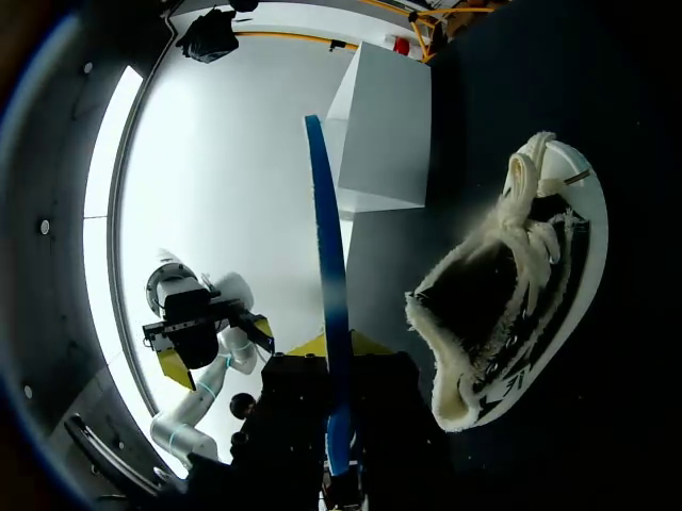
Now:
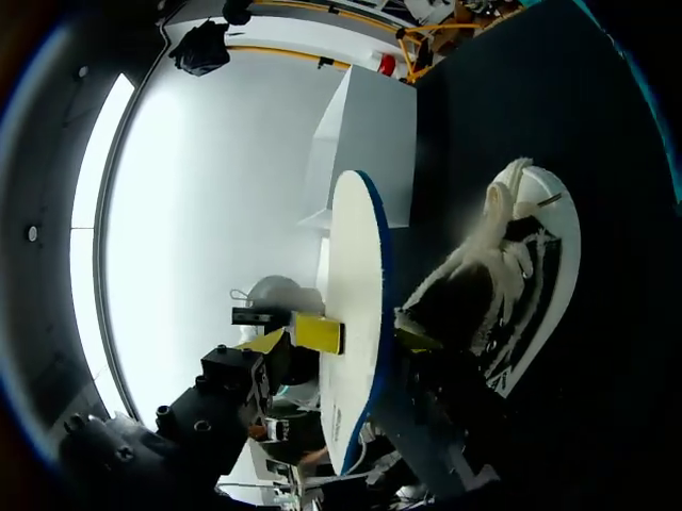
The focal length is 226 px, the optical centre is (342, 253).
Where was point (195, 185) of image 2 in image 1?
[207, 171]
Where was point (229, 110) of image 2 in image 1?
[240, 95]
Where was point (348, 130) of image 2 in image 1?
[359, 107]
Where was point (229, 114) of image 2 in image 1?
[240, 99]
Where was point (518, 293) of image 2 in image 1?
[544, 280]
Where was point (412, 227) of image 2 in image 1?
[428, 207]
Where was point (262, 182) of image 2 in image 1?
[275, 166]
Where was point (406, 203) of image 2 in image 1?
[422, 184]
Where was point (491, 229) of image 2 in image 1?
[515, 205]
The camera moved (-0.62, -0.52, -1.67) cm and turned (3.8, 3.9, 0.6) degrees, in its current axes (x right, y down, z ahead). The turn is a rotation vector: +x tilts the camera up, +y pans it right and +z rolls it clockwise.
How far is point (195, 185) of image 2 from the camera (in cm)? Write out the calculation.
Match in image 1: (207, 171)
Lens distortion: too large to triangulate
Estimated depth ≈ 129.6 cm
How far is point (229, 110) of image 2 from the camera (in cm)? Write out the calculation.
Match in image 1: (240, 95)
Lens distortion: too large to triangulate
Estimated depth ≈ 128.9 cm
